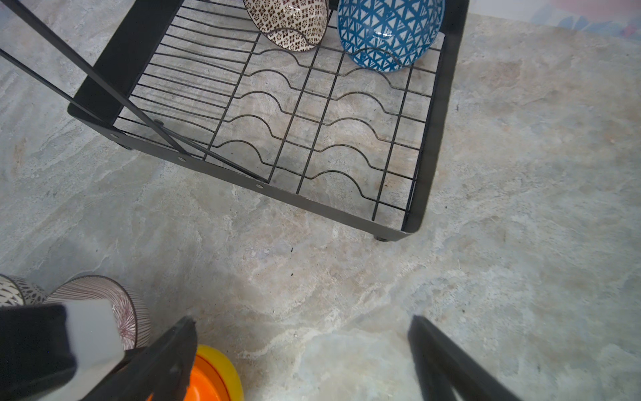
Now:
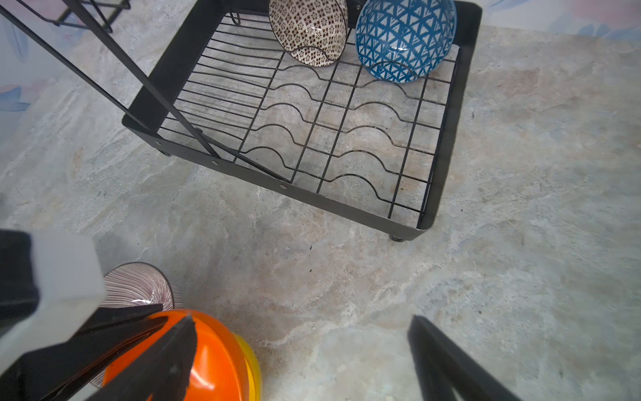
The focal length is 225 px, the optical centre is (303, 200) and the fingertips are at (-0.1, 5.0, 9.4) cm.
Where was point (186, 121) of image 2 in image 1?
[143, 112]
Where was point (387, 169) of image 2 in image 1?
[371, 165]
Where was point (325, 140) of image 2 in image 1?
[306, 133]
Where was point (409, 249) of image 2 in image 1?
[394, 249]
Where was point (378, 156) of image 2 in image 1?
[362, 151]
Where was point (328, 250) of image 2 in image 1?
[310, 252]
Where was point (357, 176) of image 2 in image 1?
[340, 173]
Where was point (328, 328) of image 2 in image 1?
[311, 335]
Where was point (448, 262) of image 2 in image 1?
[432, 261]
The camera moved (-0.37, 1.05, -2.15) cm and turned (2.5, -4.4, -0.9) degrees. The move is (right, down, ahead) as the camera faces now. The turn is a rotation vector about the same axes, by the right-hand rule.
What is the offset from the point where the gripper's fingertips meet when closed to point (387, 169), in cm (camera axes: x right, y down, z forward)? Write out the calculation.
In image 1: (371, 165)
Lens distortion: small
Corrected for the turn = (371, 165) rotated by (-2.5, 4.4, 0.9) degrees = (390, 175)
Shift in y = 175 − 169 = 6 px, too small to triangulate
Estimated depth ≈ 29.5 cm
Right of the camera ≈ 11.0 cm
Down from the camera ≈ -3.8 cm
Offset = (right, down, depth) − fingertips = (11.0, -3.8, 29.5) − (-0.1, 5.0, 9.4) = (11.1, -8.8, 20.1) cm
If I closed now, would that point be between the fingertips? no
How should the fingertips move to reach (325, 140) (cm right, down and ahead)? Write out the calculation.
In image 1: (306, 133)
Lens distortion: small
Corrected for the turn = (306, 133) rotated by (-2.5, 4.4, 0.9) degrees = (324, 143)
Shift in y = 143 − 140 = 3 px, too small to triangulate
Estimated depth ≈ 32.0 cm
Right of the camera ≈ 3.1 cm
Down from the camera ≈ -8.0 cm
Offset = (right, down, depth) − fingertips = (3.1, -8.0, 32.0) − (-0.1, 5.0, 9.4) = (3.2, -13.0, 22.6) cm
If I closed now, would that point be between the fingertips? no
